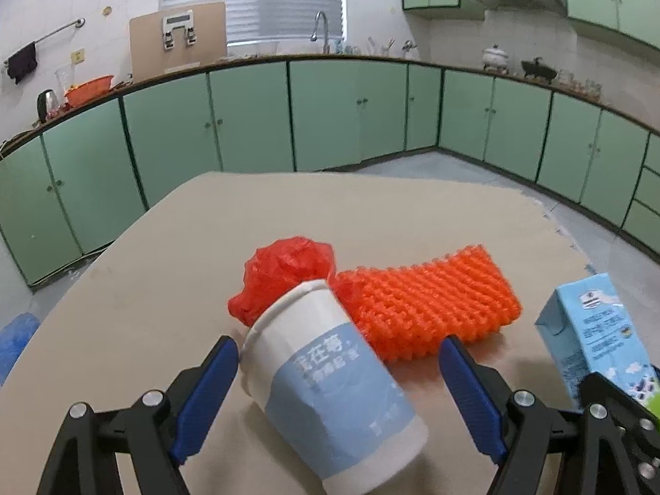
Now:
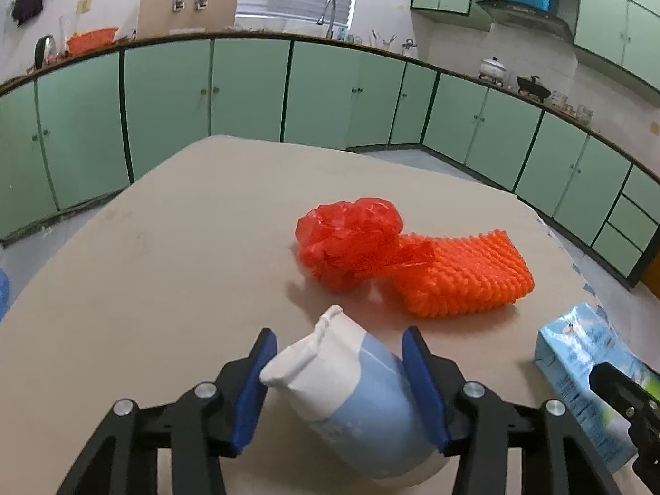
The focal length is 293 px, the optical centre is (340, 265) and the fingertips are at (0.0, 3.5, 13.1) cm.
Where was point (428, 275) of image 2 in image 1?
[361, 320]
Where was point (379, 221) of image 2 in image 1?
[291, 266]
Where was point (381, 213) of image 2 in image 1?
[293, 256]
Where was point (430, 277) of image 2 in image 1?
[363, 323]
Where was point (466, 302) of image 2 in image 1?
[411, 346]
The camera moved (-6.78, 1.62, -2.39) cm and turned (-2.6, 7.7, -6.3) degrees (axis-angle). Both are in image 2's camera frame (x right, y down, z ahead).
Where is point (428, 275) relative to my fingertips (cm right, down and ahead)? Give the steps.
Match in image 1: (361, 320)
Lens distortion: small
Without the rotation = (361, 320) rotated by (2.6, -7.7, 6.3) degrees = (316, 306)
Disparity in x = 316 - 428 = -112 px
Pixels from centre = 316 - 340 = -24 px
Depth = (focal length * move right - pixels from centre * move ahead) / disparity = (293 * (-6.78) - (-24) * (-2.39)) / (-112) = (-1986.54 - 57.36) / (-112) = -2043.9 / (-112) = 18.2 cm
Right of the camera: about 5.7 cm
Down from the camera: about 0.6 cm
From the fingertips = (right, down, depth) - fingertips = (5.7, 0.6, 18.2) - (0.0, 3.5, 13.1) = (5.7, -2.9, 5.1) cm
Would closing now pinch that exact spot? no
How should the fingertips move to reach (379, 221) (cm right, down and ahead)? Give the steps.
Match in image 1: (291, 266)
Lens distortion: small
Without the rotation = (291, 266) rotated by (2.6, -7.7, 6.3) degrees = (250, 245)
Disparity in x = 250 - 379 = -129 px
Pixels from centre = 250 - 340 = -90 px
Depth = (focal length * move right - pixels from centre * move ahead) / disparity = (293 * (-6.78) - (-90) * (-2.39)) / (-129) = (-1986.54 - 215.1) / (-129) = -2201.64 / (-129) = 17.1 cm
Right of the camera = (x - centre x) * depth / focal length = (379 - 340) * 17.1 / 293 = 2.3 cm
Down from the camera = (y - centre y) * depth / focal length = (221 - 265) * 17.1 / 293 = -2.6 cm
From the fingertips = (right, down, depth) - fingertips = (2.3, -2.6, 17.1) - (0.0, 3.5, 13.1) = (2.3, -6.1, 4.0) cm
Would closing now pinch that exact spot? no
